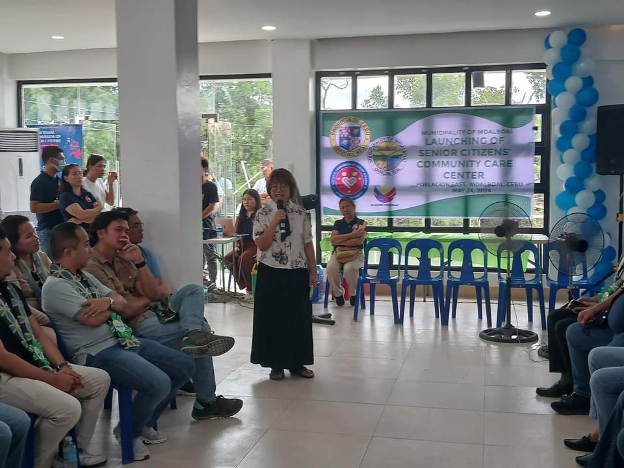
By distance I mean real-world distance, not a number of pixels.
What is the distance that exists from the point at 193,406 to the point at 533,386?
234 centimetres

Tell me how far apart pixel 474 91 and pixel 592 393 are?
5805 mm

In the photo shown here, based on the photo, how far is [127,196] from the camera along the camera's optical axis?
4.74 metres

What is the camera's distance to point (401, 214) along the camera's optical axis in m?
8.76

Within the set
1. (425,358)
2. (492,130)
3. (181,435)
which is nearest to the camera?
(181,435)

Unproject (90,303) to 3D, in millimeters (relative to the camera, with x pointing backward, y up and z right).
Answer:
(-3523, -352, -1119)

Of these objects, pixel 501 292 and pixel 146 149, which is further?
pixel 501 292

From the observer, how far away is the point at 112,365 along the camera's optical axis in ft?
11.7

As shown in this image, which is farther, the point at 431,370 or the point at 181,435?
the point at 431,370

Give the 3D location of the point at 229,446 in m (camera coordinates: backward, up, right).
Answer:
(-3.80, -1.16, -0.45)

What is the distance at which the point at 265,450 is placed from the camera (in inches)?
148

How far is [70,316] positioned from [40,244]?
3.12 metres

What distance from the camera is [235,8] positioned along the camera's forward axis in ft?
22.7

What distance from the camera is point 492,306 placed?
7.83 metres

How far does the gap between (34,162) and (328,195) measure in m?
4.10

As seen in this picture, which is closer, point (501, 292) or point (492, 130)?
point (501, 292)

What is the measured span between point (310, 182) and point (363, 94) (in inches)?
52.1

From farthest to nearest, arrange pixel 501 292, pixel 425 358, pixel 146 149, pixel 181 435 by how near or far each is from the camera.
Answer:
1. pixel 501 292
2. pixel 425 358
3. pixel 146 149
4. pixel 181 435

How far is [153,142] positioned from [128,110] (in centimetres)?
29

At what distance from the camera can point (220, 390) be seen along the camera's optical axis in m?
4.81

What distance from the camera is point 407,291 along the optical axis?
865cm

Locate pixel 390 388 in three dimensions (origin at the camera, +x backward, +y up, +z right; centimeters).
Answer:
(-484, -107, 54)

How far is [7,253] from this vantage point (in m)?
3.13
